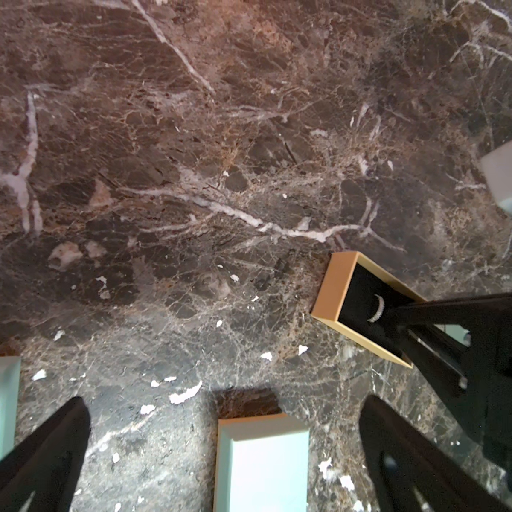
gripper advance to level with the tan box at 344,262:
11.8 cm
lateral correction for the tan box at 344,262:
right 8.8 cm
